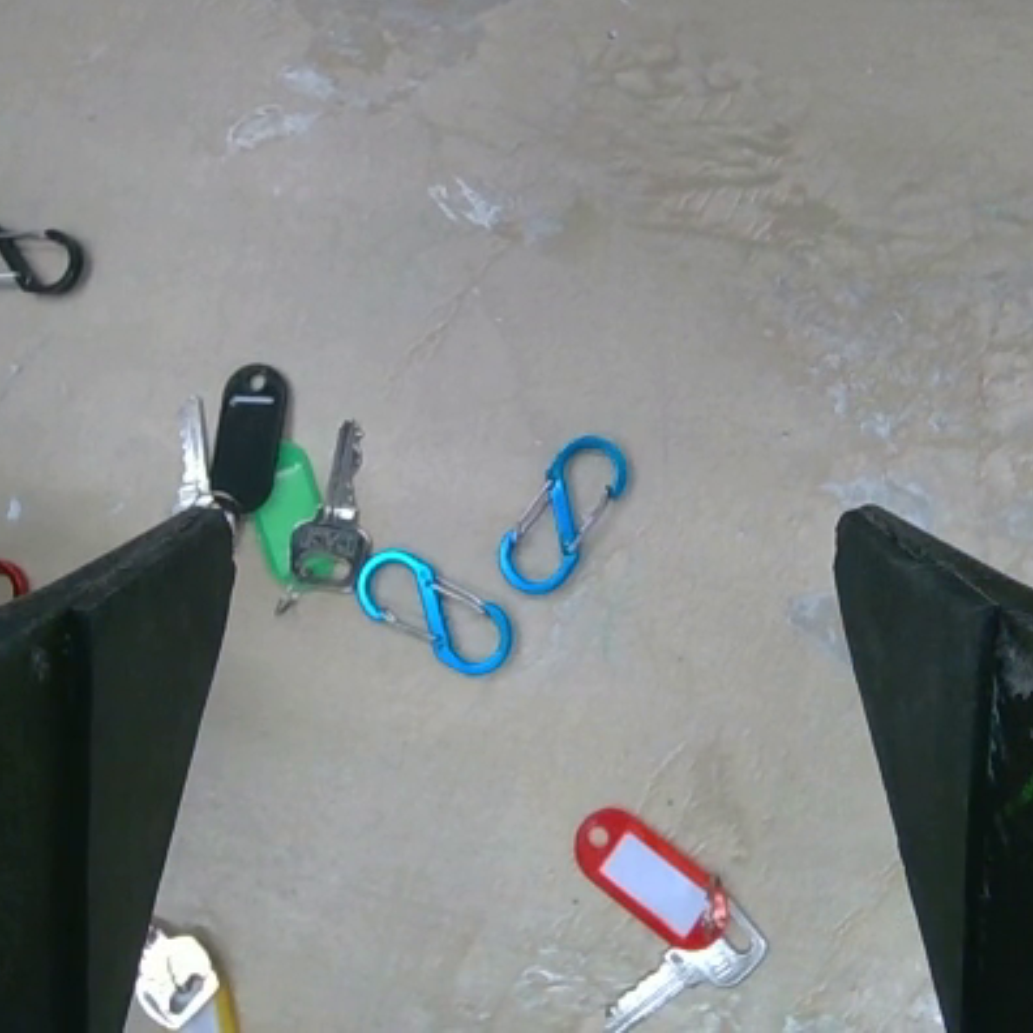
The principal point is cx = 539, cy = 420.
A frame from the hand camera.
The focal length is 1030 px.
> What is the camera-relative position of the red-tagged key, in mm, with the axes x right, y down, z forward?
[26, 128, 297]
